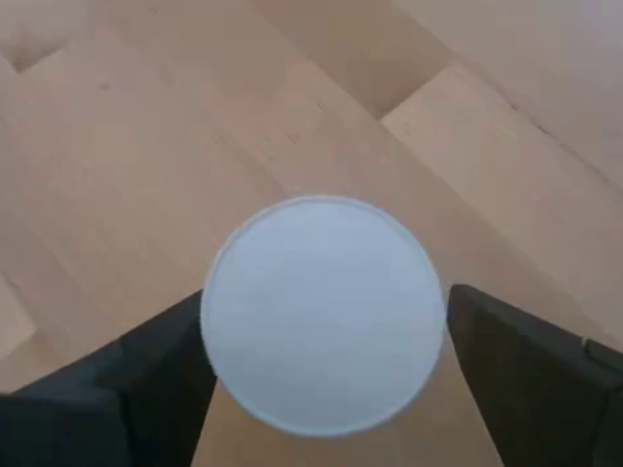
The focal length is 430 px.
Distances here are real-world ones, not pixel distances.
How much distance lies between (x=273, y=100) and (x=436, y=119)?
65mm

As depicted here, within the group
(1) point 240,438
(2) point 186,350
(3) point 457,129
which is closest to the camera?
(2) point 186,350

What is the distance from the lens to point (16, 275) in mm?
156

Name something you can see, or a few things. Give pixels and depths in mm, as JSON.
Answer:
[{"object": "white cap", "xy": [324, 310], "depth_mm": 80}]

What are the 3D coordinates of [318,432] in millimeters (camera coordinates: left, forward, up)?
(-1, 76, -35)

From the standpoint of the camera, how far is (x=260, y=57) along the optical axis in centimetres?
18.2

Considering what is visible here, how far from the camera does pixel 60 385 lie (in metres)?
0.057

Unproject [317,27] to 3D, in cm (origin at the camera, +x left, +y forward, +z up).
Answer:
(-0.3, 18.6, 9.0)

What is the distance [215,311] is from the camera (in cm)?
8.0

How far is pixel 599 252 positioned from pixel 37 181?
8.35 inches

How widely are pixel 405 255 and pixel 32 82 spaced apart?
0.185 m

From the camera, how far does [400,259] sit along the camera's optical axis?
0.272ft

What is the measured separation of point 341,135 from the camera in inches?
6.63

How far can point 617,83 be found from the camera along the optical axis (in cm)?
17.1

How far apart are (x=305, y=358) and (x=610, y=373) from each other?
47mm

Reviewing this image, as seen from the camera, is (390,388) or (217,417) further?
(217,417)

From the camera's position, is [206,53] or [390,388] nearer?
[390,388]

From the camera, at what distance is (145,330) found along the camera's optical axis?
7.4 cm
